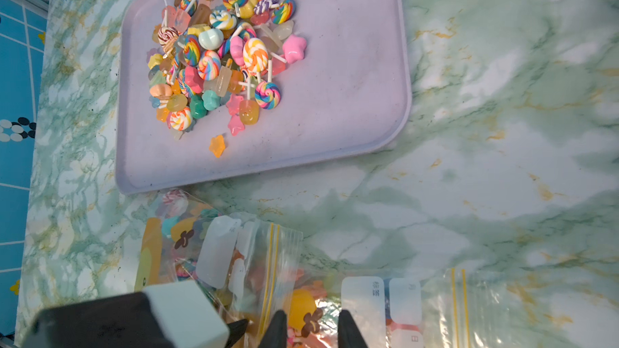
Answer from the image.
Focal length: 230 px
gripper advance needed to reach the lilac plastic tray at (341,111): 14.2 centimeters
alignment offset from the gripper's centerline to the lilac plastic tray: right 3.0 centimeters and up 5.9 centimeters
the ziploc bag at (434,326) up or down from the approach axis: down
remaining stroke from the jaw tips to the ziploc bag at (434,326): 3.2 centimeters
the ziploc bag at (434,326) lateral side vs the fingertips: right
